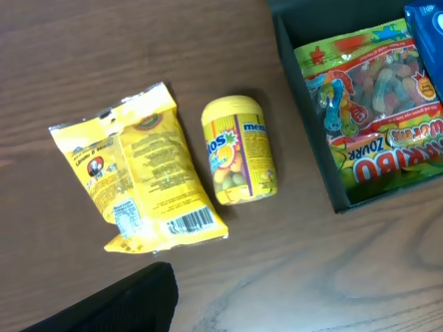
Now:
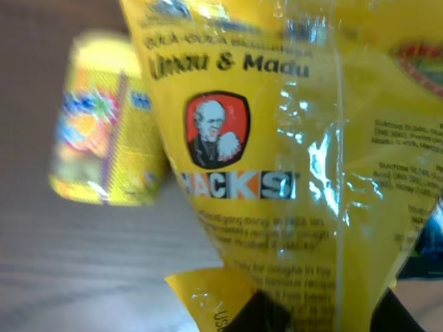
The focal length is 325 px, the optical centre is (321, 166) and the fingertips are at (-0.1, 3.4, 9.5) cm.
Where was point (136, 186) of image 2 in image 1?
[264, 179]
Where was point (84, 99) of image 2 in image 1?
[217, 137]
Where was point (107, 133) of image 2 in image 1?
[236, 150]
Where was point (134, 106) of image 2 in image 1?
[245, 130]
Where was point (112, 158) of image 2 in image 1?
[245, 165]
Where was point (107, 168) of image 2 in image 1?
[245, 173]
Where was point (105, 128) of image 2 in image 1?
[234, 148]
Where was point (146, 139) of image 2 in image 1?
[257, 147]
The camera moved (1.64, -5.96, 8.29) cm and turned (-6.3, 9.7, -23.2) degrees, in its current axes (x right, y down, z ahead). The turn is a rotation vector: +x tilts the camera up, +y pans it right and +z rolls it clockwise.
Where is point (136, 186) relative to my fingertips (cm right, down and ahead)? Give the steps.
Match in image 1: (264, 179)
Lens distortion: small
Corrected for the turn = (264, 179) rotated by (6.3, -9.7, 23.2) degrees = (213, 108)
Parallax in y = 108 - 186 = -78 px
Pixels from centre = 108 - 166 = -58 px
Depth = (focal length × move down - pixels from centre × move ahead) / parallax = (325 × (-5.96) - (-58) × 8.29) / (-78) = (-1937 - (-480.82)) / (-78) = -1456.18 / (-78) = 18.7 cm
Right of the camera ≈ -10.8 cm
Down from the camera ≈ 1.2 cm
Offset = (right, down, depth) - fingertips = (-10.8, 1.2, 18.7) - (-0.1, 3.4, 9.5) = (-10.7, -2.2, 9.2) cm
Between the fingers? no
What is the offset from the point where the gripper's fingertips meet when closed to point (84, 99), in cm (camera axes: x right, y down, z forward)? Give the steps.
Match in image 1: (217, 137)
Lens distortion: small
Corrected for the turn = (217, 137) rotated by (6.3, -9.7, 23.2) degrees = (180, 44)
Parallax in x = 180 - 84 = 96 px
Pixels from centre = 180 - 321 = -141 px
Depth = (focal length × move right - pixels from centre × move ahead) / parallax = (325 × 1.64 - (-141) × 8.29) / 96 = (533 - (-1168.89)) / 96 = 1701.89 / 96 = 17.7 cm
Right of the camera ≈ -13.1 cm
Down from the camera ≈ -3.7 cm
Offset = (right, down, depth) - fingertips = (-13.1, -3.7, 17.7) - (-0.1, 3.4, 9.5) = (-13.0, -7.1, 8.2) cm
Between the fingers? no
